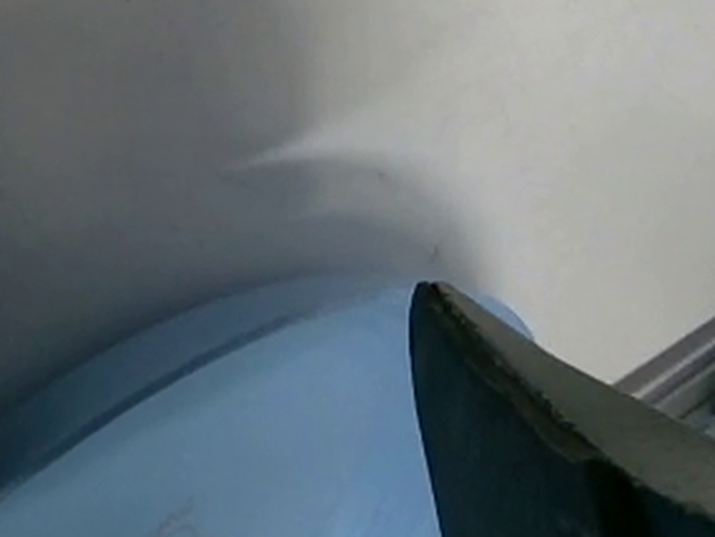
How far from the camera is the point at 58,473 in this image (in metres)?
0.174

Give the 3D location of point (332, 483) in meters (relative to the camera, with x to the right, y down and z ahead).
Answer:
(-0.007, 0.052, 0.245)

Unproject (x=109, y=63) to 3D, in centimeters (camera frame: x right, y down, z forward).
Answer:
(-3.6, -3.0, 13.9)

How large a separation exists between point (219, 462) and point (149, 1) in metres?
0.107

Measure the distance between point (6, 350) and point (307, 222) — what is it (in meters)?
0.063

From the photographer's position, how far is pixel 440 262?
234 millimetres

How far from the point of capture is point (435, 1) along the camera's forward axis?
0.181 metres

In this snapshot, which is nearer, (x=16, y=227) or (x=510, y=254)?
(x=16, y=227)

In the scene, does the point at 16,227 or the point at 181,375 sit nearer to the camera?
the point at 16,227

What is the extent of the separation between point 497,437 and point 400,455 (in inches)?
5.96

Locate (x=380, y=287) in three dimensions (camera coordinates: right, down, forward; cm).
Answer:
(0.4, 0.4, 20.5)

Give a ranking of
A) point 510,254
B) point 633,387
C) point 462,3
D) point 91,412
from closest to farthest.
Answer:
point 91,412
point 462,3
point 510,254
point 633,387

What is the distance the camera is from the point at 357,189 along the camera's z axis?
197 millimetres

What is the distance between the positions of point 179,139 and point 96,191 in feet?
0.053

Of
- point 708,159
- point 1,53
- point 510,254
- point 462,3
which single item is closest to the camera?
point 1,53

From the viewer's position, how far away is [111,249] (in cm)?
16.0

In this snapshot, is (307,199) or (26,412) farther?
(307,199)

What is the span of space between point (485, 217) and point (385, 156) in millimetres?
47

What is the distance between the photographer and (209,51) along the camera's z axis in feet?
0.494

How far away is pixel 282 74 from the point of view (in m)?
0.164

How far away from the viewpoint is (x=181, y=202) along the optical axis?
165mm

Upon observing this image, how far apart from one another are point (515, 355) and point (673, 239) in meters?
0.226

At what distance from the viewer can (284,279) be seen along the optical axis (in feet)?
0.644
